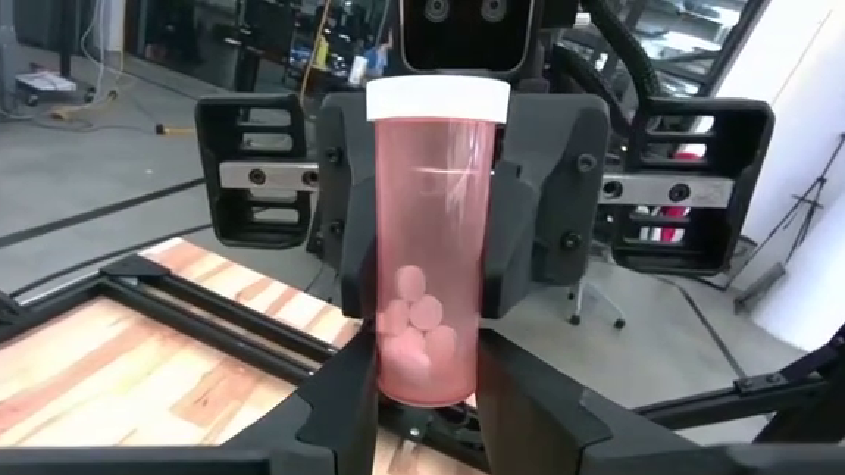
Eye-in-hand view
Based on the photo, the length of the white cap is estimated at 2.7 centimeters.
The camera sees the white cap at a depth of 8.7 centimeters.
